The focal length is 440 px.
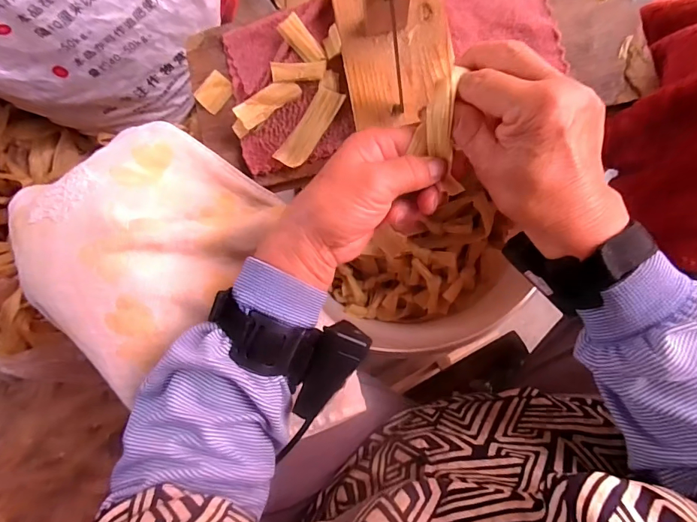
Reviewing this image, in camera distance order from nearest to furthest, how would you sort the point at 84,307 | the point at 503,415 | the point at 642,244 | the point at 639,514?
the point at 639,514, the point at 642,244, the point at 84,307, the point at 503,415

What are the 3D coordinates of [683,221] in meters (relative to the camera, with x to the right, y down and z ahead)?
(0.244, -0.029, 0.318)

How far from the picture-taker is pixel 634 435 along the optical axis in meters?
0.27

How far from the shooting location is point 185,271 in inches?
12.37

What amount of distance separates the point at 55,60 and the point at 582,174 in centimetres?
57.5

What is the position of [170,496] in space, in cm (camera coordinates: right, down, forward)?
(-10.5, 14.0, 25.9)

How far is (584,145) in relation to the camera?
0.25 metres

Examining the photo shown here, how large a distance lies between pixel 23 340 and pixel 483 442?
1.966 ft

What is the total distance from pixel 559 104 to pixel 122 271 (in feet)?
0.94

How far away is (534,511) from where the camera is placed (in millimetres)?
242

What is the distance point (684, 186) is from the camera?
0.32 metres

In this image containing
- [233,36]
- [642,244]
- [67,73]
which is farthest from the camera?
[67,73]

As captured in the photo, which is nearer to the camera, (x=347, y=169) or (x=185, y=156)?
(x=347, y=169)

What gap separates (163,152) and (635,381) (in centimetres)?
36.4

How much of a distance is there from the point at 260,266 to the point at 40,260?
5.87 inches

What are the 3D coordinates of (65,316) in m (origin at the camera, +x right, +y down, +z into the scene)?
(-0.193, 0.038, 0.298)

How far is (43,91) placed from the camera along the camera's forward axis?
21.48 inches

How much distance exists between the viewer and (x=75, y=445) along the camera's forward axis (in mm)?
536

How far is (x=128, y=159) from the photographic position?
32.9 centimetres

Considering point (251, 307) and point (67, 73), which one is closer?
point (251, 307)

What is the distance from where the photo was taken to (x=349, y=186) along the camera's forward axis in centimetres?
26.9

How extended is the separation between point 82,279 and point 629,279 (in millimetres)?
339

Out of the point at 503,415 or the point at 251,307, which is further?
the point at 503,415
